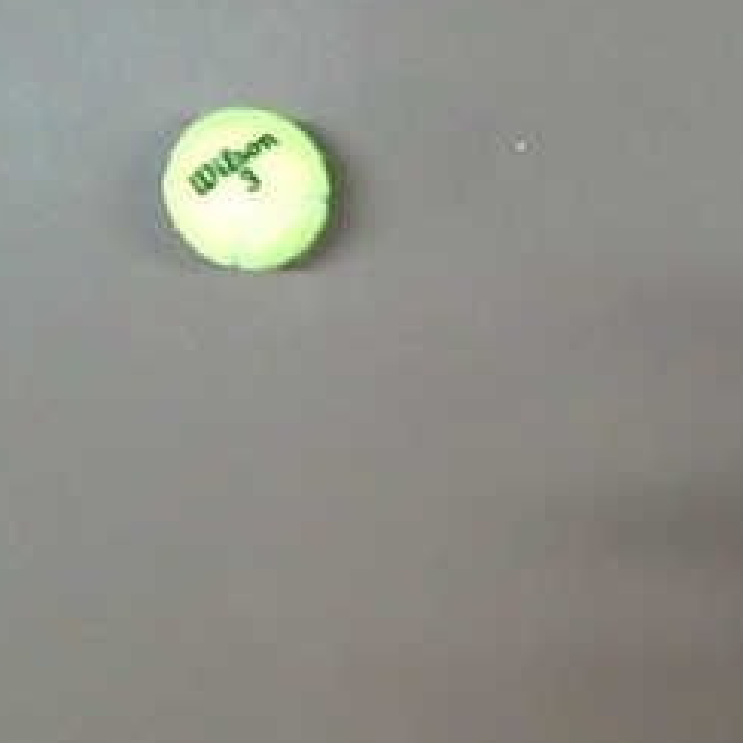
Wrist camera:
The estimated width of the tennis ball @ (x=248, y=184) is seven centimetres.
Relative to the camera, the tennis ball @ (x=248, y=184) sits at a depth of forty-nine centimetres.
